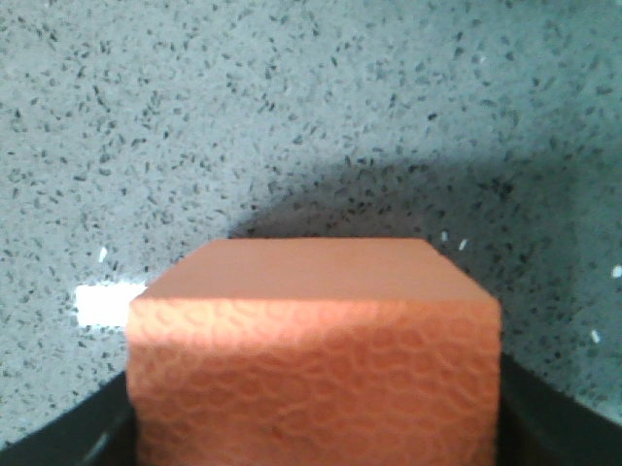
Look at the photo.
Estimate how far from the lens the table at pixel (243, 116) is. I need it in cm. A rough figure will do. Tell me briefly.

Roughly 13 centimeters.

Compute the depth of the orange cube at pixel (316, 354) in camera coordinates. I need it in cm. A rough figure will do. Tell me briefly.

That's 7 centimeters.

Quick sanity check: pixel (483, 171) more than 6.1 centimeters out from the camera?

Yep

